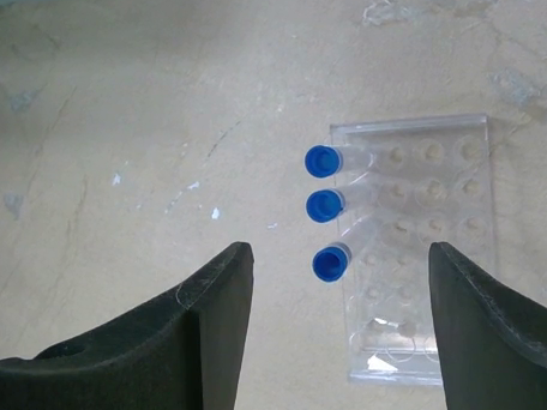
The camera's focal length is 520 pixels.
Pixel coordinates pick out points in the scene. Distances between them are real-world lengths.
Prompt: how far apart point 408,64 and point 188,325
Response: Close to 22.0 cm.

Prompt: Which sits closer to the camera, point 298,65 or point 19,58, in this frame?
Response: Point 298,65 sits closer.

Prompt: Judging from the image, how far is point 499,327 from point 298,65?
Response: Somewhere around 23.5 cm.

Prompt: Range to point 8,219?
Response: Looks like 38.2 cm.

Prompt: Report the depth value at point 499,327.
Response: That's 8.1 cm.

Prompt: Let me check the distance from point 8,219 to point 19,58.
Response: About 10.9 cm.

